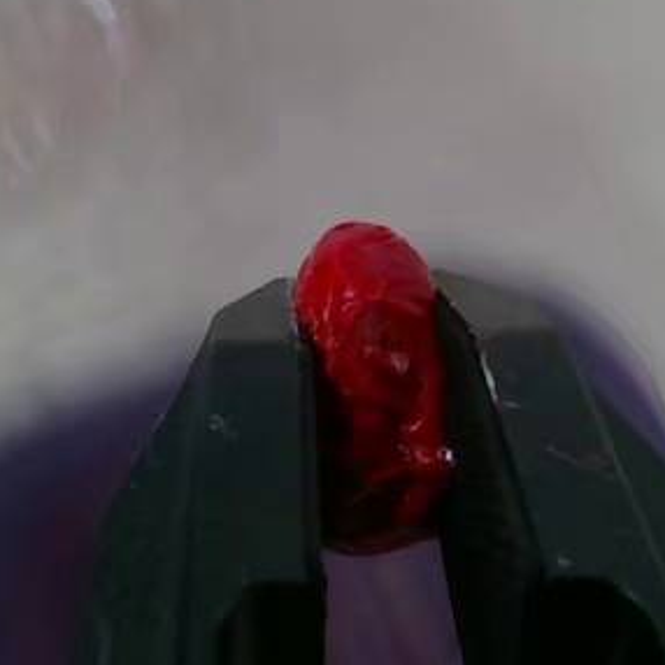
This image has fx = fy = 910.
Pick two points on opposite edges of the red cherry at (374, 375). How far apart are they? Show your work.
True size ≈ 3.0 cm
Edges: (354, 221), (398, 546)
Apparent size = √((398 - 354)² + (546 - 221)²) = 328 px
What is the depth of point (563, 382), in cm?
6.8
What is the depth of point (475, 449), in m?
0.068
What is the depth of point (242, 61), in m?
0.280
